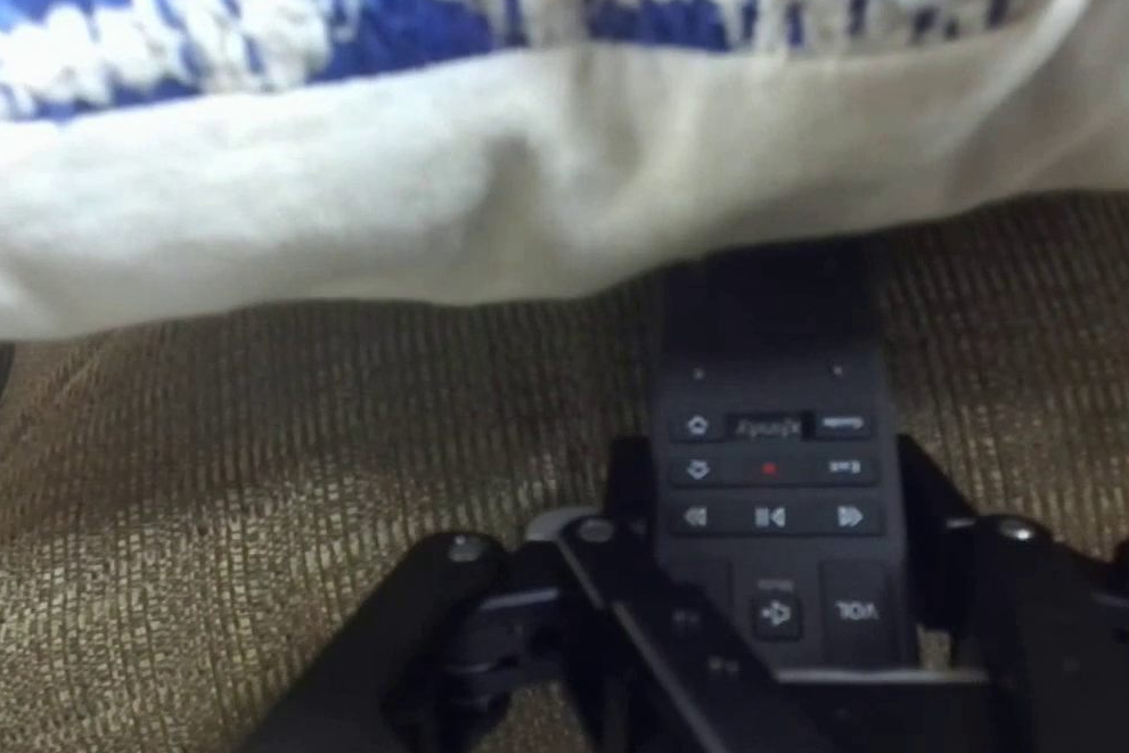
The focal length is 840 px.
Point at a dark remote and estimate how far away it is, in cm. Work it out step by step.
Location: (774, 545)
Edge pixels: (658, 470), (897, 453)
Size in the image = sqrt((897 - 658)**2 + (470 - 453)**2) = 240 px
Real size ~ 4.1 cm
Distance from the camera = focal length * real size / size in the image = 840 * 4.1 / 240 = 14.3 cm
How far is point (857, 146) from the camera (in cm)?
10.3
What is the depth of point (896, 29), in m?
0.087
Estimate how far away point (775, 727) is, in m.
0.077
